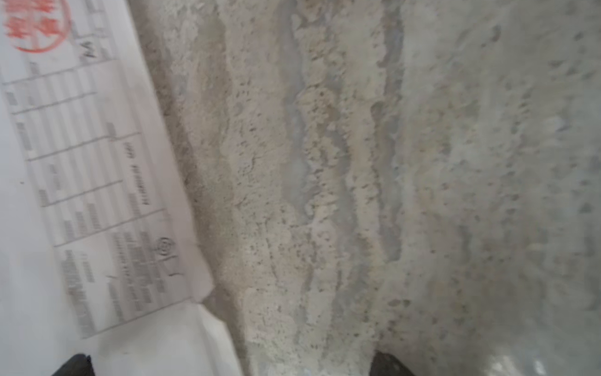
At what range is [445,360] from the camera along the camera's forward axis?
103mm

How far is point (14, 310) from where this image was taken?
8.6 centimetres

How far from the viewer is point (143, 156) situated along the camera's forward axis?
104mm

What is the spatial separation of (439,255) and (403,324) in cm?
2.3

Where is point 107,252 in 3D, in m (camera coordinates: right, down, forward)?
(-0.068, 0.022, 0.098)

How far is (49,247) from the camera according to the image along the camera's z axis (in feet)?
0.30

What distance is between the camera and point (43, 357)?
0.09m

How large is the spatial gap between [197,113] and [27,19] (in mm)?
65

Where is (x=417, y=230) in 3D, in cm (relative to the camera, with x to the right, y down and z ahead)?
(3.3, 1.2, 10.1)

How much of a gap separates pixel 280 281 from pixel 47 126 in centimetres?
9.5

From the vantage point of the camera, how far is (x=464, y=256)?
0.10 meters

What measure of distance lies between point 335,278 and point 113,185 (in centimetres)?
8.2

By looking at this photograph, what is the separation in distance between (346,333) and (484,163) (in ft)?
0.20

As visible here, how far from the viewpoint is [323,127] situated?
0.10 meters

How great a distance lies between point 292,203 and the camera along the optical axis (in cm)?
10.6

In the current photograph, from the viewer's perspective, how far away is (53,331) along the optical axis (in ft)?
0.30

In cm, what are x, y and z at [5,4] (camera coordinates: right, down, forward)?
(-10.0, -5.9, 8.6)

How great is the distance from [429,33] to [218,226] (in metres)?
0.09
